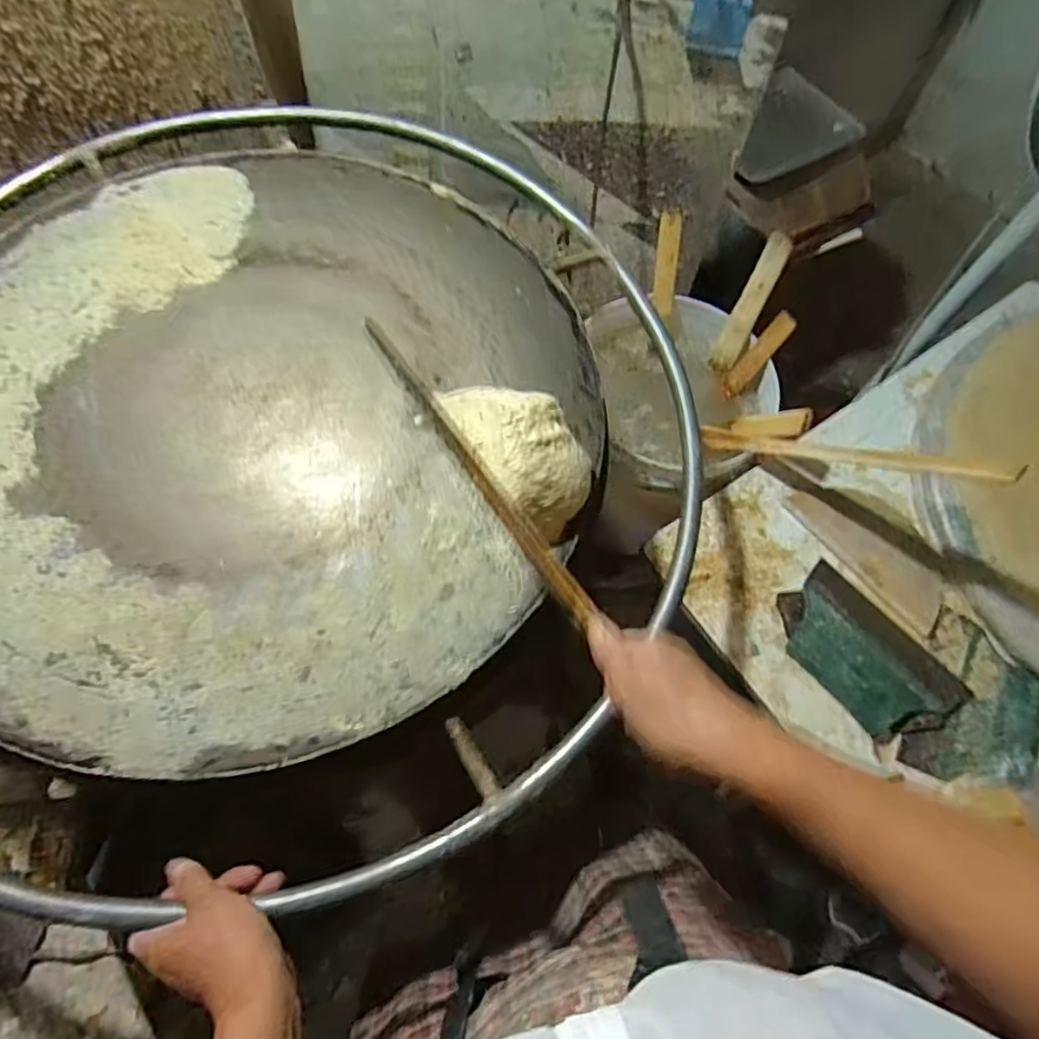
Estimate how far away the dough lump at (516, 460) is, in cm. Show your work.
Edge pixels: (450, 390), (559, 543)
Actual size ≈ 15.9 cm
Size in pixels = √((559 - 450)² + (543 - 390)²) = 188 px
Focal length ≈ 650 px
Depth = focal length × actual size / size in pixels = 650 × 15.9 / 188 = 55.0 cm
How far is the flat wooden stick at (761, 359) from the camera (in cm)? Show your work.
Edge pixels: (792, 317), (724, 394)
Actual size ≈ 13.9 cm
Size in pixels = √((792 - 724)² + (394 - 317)²) = 103 px
Depth = focal length × actual size / size in pixels = 650 × 13.9 / 103 = 87.7 cm
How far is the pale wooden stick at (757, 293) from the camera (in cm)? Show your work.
Edge pixels: (784, 233), (718, 372)
Actual size ≈ 20.7 cm
Size in pixels = √((784 - 718)² + (372 - 233)²) = 154 px
Depth = focal length × actual size / size in pixels = 650 × 20.7 / 154 = 87.4 cm
